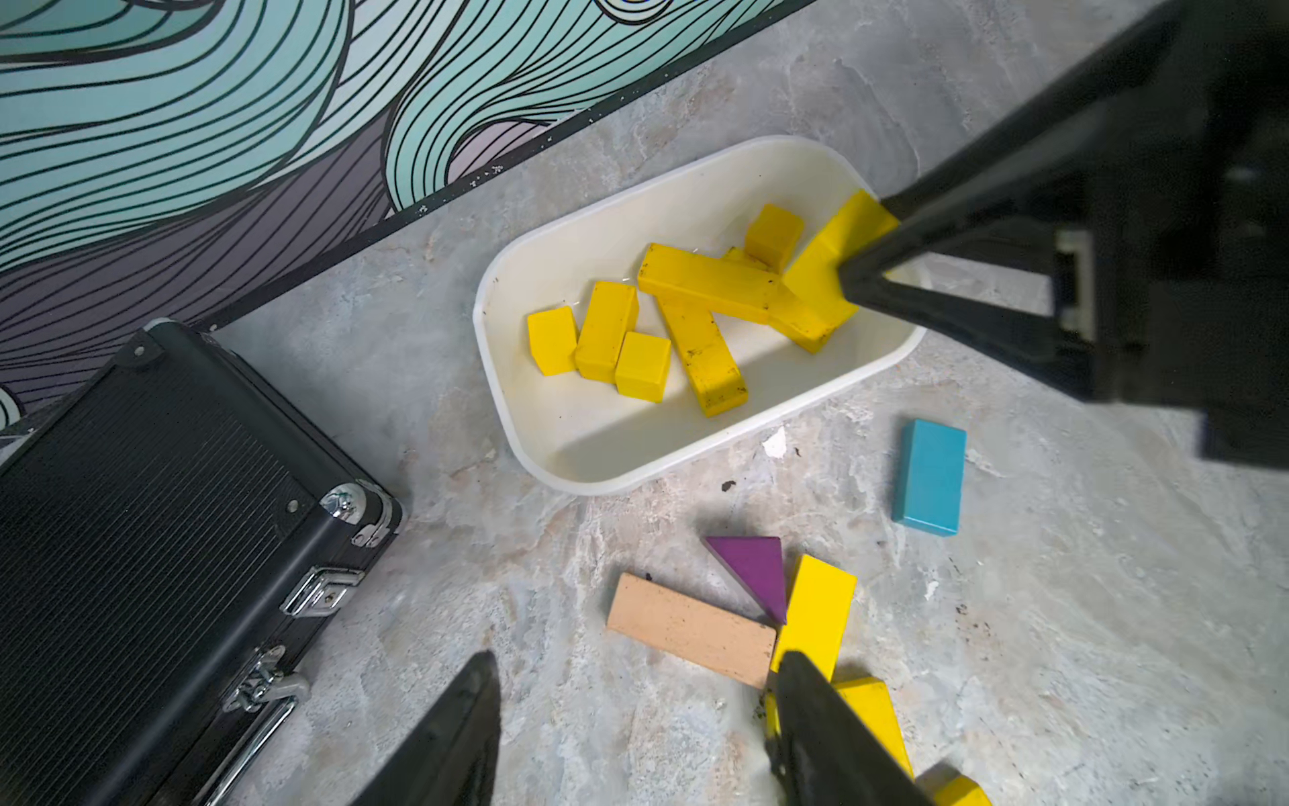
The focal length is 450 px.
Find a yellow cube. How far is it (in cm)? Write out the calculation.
Position in the image: (646, 350)
Endpoints: (618, 361), (668, 372)
Span in pixels = √((668 - 618)² + (372 - 361)²) = 51 px
Physical span ≈ 3.2 cm
Distance = focal length × physical span / span in pixels = 450 × 3.2 / 51 = 28.2 cm
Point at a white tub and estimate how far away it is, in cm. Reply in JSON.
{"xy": [593, 440], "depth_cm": 30.1}
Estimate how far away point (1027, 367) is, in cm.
12.4
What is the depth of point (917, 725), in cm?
23.6
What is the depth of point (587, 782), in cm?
24.3
